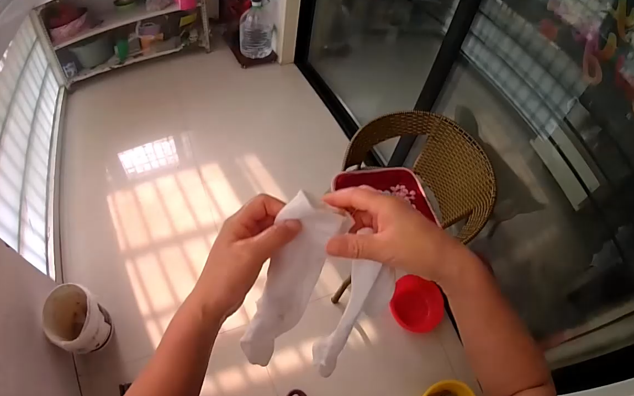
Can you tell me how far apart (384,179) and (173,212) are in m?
1.001

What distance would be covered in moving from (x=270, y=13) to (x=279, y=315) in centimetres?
214.9

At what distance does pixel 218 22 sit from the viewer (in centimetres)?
221.3

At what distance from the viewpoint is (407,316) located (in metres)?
1.355

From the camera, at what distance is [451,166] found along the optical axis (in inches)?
46.07

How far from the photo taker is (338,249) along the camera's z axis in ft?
1.017

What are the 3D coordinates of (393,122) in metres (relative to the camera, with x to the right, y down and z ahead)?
(0.285, -0.287, 1.232)

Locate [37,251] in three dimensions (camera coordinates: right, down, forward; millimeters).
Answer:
(-1286, 190, 1162)

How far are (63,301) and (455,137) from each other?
1.683 m

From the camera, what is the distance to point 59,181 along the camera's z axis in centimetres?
157.6

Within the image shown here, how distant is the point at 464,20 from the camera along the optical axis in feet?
3.224

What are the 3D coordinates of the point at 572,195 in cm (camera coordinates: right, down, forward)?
(171.4, -10.2, 180.3)

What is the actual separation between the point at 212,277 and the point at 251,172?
1451mm

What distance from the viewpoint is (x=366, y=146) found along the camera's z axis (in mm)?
1279

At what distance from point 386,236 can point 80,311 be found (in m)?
1.485

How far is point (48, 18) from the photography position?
1.344m

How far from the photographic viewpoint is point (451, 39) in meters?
1.049

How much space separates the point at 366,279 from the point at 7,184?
5.015 ft
